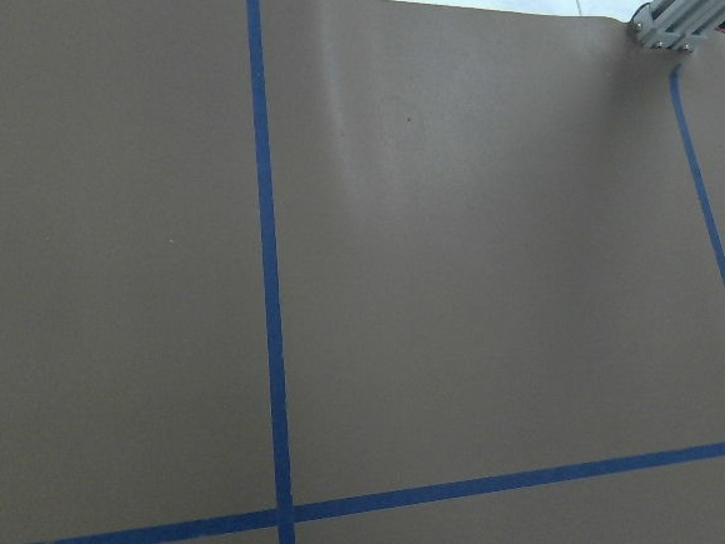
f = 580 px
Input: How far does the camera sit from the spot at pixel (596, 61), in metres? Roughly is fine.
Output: 0.54 metres
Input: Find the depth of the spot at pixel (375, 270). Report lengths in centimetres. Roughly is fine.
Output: 43 centimetres
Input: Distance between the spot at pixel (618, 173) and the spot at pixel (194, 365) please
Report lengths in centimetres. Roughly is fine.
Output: 39 centimetres
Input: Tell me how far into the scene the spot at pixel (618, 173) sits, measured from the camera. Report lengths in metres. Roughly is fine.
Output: 0.51 metres
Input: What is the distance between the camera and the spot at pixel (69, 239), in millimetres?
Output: 381 millimetres
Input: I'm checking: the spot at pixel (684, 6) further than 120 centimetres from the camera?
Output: no
